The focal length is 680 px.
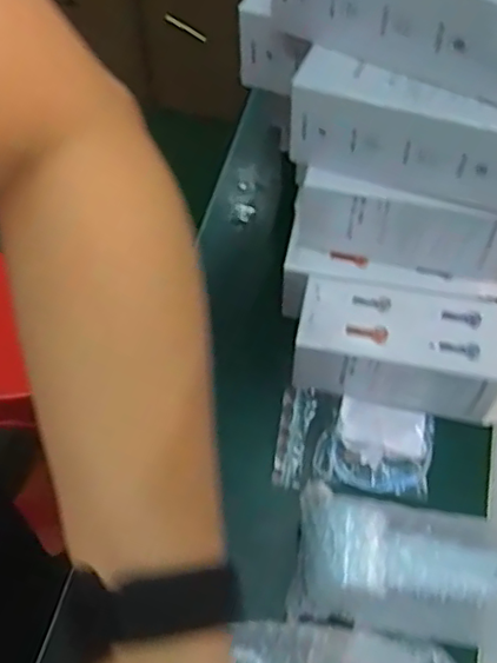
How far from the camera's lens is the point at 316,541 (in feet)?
1.50

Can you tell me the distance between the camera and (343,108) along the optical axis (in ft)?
1.58

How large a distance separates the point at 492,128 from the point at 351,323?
0.572 feet

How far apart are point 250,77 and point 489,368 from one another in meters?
0.31

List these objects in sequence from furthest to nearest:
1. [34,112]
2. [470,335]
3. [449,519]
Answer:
[470,335], [449,519], [34,112]

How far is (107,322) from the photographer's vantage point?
0.26 meters

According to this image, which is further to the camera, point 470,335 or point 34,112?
point 470,335

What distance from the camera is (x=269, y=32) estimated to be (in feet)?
1.76

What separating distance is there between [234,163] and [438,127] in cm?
32.9

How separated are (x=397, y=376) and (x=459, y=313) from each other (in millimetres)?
71

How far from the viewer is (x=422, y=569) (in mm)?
439

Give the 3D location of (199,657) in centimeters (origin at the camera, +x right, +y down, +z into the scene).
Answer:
(-1.7, 11.5, 23.7)

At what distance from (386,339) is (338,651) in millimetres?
228

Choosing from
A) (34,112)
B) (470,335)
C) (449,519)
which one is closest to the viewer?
(34,112)

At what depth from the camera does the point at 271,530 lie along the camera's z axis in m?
0.51

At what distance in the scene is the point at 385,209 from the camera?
0.52 meters

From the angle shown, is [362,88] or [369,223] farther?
[369,223]

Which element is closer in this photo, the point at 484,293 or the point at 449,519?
the point at 449,519

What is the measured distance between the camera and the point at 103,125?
0.27m

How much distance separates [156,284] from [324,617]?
11.89 inches

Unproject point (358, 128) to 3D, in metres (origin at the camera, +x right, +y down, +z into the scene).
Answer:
(0.078, -0.143, 0.484)

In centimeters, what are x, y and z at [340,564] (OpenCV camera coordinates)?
(6.1, 15.3, 44.0)

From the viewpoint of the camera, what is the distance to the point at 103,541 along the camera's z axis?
25.0 centimetres
